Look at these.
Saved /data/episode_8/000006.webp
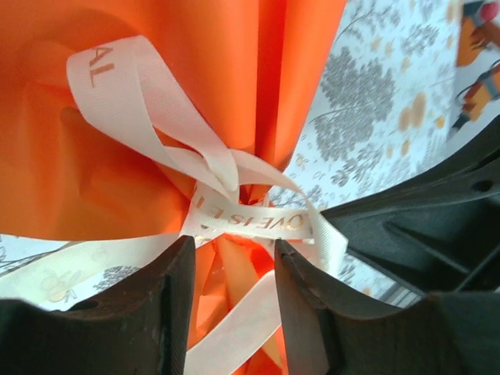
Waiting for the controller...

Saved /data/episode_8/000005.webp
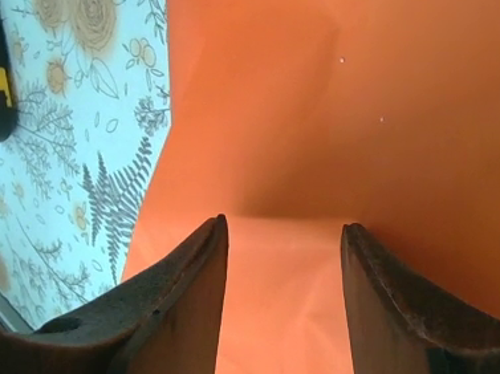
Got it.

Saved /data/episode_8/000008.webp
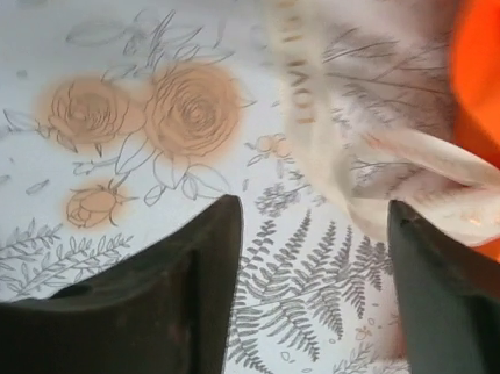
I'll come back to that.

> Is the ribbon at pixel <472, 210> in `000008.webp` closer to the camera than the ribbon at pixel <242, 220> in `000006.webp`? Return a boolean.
false
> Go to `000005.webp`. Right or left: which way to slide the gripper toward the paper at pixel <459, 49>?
right
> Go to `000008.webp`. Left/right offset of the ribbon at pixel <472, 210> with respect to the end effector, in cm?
right: 8.4 cm
